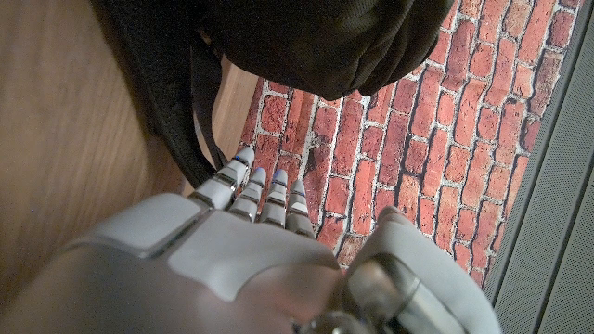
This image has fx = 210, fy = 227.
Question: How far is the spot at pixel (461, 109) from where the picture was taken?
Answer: approx. 594 mm

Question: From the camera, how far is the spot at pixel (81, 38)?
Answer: approx. 103 mm

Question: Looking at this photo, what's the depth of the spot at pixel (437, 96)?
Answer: approx. 583 mm

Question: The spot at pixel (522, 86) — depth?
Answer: approx. 602 mm

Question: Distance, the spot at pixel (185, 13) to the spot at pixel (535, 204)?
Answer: approx. 1719 mm

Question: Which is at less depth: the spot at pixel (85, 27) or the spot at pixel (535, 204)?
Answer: the spot at pixel (85, 27)

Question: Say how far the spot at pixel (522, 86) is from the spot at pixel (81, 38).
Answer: approx. 923 mm

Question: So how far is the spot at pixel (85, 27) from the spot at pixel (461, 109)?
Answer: approx. 760 mm

